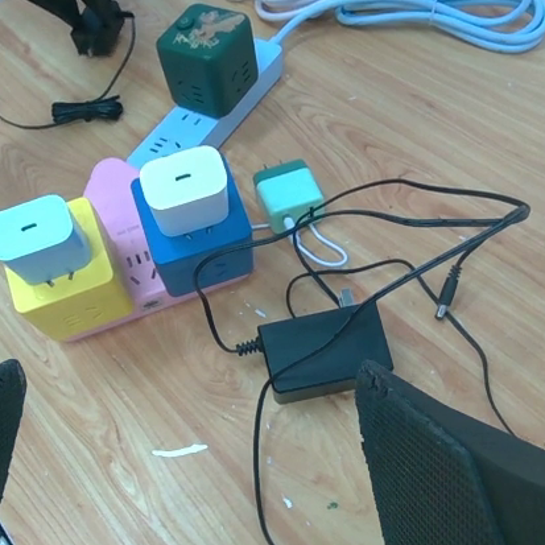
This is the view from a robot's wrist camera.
(1) If the frame stays fixed, which way must the picture move to put the white power strip in the centre, right or left?
Solution: right
(2) If the camera image were flipped horizontally, on which side of the black power adapter at column 322, row 376 would the white power strip appear, left or right?
Solution: right
(3) If objects in the photo were listed from top to bottom, which of the white power strip or the black power adapter at column 322, row 376 would come later?
Solution: the black power adapter
(4) If the black power adapter at column 322, row 376 got shoved toward the dark green cube adapter at column 206, row 45, would it move to the right from the camera's view?
Solution: no
